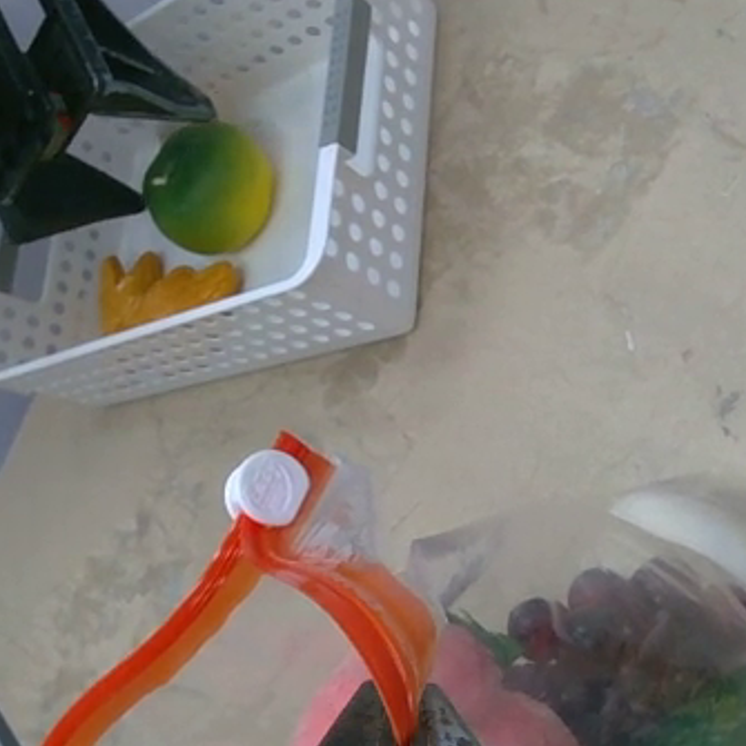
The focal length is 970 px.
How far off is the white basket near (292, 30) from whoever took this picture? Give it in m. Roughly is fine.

0.55 metres

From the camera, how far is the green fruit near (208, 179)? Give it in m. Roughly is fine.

0.54 metres

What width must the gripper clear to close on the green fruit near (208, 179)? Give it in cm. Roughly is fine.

7 centimetres

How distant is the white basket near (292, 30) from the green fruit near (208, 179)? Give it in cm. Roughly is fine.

10 centimetres

